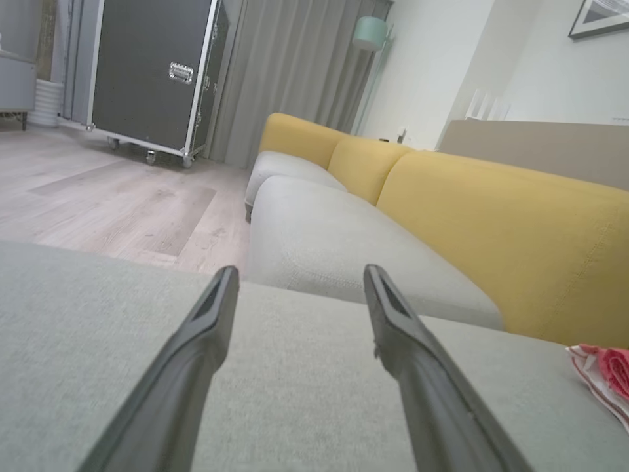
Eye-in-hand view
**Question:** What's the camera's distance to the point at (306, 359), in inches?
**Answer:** 11.5

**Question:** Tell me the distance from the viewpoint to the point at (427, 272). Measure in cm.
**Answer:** 77.7

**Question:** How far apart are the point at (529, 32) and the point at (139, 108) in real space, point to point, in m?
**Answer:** 2.469

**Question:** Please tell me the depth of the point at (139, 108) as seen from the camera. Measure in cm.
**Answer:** 223.9

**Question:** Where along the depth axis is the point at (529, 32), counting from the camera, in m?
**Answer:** 1.786

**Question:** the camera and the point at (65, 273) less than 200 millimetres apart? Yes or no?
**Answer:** no

